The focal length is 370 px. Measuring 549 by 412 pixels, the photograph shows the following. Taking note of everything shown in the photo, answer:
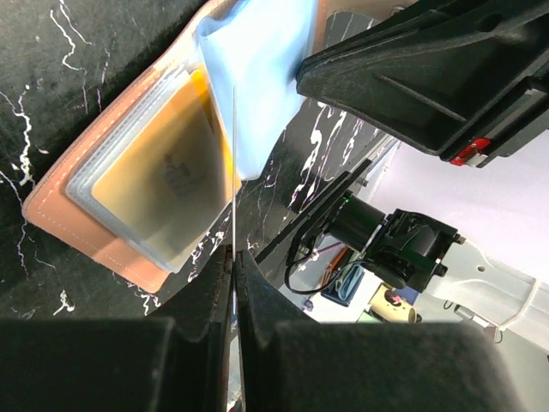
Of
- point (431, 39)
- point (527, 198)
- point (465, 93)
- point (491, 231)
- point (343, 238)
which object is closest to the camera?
point (431, 39)

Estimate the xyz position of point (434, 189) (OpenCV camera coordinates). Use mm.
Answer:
(304, -32, 742)

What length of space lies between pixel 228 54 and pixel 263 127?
0.183 feet

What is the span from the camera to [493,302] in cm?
41.0

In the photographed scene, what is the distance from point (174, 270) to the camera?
0.18 meters

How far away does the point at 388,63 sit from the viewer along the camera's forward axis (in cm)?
17.5

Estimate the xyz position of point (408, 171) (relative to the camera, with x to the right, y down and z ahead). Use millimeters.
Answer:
(261, -68, 754)

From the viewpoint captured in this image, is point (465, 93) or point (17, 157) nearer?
point (17, 157)

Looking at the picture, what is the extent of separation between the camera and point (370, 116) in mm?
196

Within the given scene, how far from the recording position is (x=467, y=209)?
727 millimetres

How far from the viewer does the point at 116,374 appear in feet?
0.10

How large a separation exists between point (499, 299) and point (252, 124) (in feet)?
1.20

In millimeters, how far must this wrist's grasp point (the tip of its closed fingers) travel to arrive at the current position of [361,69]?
105

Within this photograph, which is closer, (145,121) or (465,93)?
(145,121)

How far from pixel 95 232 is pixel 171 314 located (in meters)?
0.06

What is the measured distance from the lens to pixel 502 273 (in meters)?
0.42

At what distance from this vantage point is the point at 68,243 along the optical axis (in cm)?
11.6

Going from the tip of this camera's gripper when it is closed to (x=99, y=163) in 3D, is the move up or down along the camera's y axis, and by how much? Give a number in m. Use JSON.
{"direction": "up", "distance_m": 0.032}

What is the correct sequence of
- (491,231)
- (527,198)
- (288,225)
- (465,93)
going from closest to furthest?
(465,93), (288,225), (527,198), (491,231)

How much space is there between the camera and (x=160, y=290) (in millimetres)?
208

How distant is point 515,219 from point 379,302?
2387mm

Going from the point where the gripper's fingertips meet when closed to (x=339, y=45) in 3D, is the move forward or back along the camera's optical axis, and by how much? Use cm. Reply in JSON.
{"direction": "forward", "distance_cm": 3.0}

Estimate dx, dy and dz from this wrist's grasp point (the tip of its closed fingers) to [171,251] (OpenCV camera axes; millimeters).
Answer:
(-30, 1, 17)

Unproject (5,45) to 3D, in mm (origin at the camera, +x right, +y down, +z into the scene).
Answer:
(-60, -36, 77)

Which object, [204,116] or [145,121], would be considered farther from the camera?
[204,116]

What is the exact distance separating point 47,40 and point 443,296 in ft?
1.46

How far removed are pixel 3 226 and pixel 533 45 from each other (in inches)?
8.01
